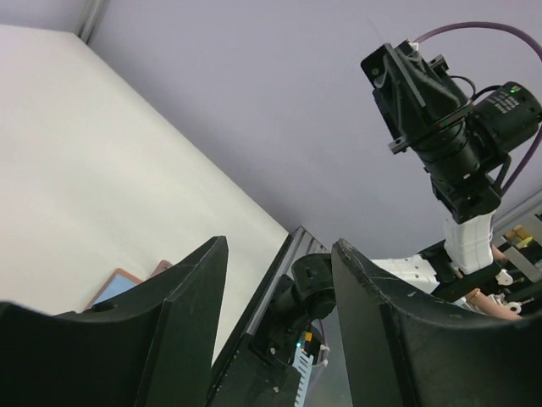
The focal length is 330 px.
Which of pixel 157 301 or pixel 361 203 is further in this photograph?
pixel 361 203

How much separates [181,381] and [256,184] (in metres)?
0.774

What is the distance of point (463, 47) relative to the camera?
63.1cm

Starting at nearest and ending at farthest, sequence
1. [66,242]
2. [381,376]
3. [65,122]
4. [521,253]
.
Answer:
[381,376]
[66,242]
[65,122]
[521,253]

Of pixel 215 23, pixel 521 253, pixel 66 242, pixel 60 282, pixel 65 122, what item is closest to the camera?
pixel 60 282

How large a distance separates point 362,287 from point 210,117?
78.7 cm

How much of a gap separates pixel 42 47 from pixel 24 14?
7.8cm

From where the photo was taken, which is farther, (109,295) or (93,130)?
(93,130)

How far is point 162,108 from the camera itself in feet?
2.771

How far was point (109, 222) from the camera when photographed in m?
0.488

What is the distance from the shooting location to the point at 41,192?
44.8 cm

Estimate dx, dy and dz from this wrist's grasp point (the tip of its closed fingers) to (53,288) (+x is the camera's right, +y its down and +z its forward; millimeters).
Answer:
(-255, 78, 226)

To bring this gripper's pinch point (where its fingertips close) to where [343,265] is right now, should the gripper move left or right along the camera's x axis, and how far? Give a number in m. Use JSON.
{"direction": "right", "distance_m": 0.024}

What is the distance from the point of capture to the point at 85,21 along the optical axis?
802 mm

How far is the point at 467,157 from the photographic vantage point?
1.180 feet

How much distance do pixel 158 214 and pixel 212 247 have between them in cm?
47.4

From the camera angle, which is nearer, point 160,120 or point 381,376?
point 381,376

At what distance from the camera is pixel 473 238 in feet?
1.545

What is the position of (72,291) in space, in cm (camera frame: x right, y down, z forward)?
(-24.0, 10.3, 38.7)

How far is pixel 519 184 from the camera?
701mm

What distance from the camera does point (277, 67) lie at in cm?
73.7

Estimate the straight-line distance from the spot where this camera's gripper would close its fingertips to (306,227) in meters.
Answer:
0.720

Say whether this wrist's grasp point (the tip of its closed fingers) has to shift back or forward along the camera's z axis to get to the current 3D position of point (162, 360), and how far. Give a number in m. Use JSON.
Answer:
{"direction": "back", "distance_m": 0.078}

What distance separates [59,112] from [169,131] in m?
0.236

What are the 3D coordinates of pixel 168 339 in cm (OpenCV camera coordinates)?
(-2.4, 3.1, 7.6)

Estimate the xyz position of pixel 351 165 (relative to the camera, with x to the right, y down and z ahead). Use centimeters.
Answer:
(17.9, -8.9, 77.4)

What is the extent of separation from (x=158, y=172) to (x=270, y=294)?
12.46 inches
